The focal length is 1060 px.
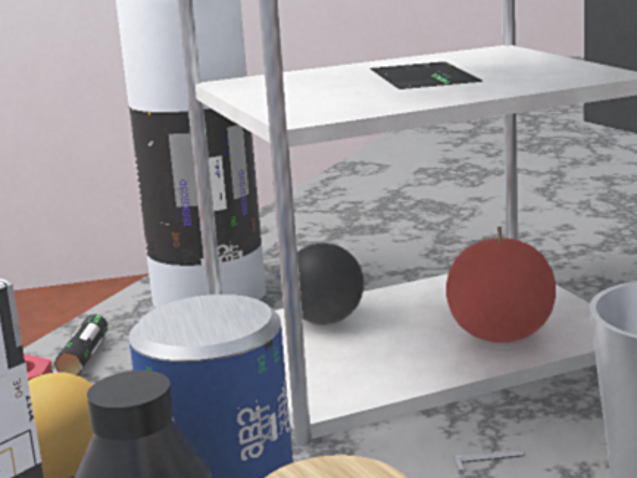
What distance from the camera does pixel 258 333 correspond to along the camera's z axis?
452 mm

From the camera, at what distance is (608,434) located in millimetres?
516

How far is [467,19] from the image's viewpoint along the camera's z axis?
2850mm

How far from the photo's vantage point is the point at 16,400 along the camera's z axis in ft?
0.905

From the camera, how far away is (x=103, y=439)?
392mm

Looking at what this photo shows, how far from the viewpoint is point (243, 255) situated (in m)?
0.797

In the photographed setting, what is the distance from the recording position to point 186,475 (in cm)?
39.6

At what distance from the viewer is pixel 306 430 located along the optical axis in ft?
1.973

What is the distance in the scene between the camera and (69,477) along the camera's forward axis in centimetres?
58.2
